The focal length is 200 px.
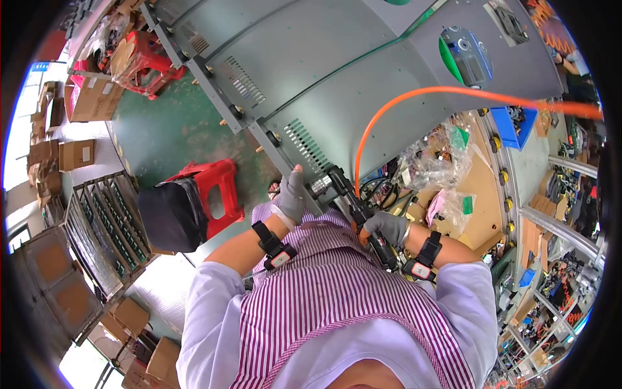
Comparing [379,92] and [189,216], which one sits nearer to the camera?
[379,92]

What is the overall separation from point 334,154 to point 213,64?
380 mm

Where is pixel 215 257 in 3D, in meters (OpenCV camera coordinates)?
(-0.163, 0.114, 0.307)

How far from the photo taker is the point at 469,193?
0.547m

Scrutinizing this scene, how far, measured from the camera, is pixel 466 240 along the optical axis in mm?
594

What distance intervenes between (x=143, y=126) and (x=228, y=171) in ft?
2.940

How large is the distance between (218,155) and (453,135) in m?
1.243

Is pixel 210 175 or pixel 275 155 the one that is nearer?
pixel 275 155

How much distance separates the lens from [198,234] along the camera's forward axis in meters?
0.741

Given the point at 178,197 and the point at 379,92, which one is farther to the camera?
the point at 178,197

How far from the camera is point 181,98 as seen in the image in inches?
42.50

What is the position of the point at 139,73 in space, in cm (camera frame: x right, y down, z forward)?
(-134.8, -93.7, 91.6)

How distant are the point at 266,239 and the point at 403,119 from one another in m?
0.401

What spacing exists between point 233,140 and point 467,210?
127.0 centimetres

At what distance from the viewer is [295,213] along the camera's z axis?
0.369 meters

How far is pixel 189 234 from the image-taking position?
69.6cm

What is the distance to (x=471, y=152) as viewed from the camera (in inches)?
18.76

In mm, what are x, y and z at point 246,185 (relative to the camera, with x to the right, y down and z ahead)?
(-410, -41, 1258)

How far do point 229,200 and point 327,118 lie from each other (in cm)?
80.6

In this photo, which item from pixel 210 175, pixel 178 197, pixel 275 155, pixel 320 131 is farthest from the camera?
pixel 210 175

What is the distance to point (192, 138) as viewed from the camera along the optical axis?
1180 millimetres

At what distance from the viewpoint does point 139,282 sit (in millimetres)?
1430

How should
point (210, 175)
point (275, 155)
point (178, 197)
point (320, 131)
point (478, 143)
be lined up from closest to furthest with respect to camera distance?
point (275, 155)
point (320, 131)
point (478, 143)
point (178, 197)
point (210, 175)
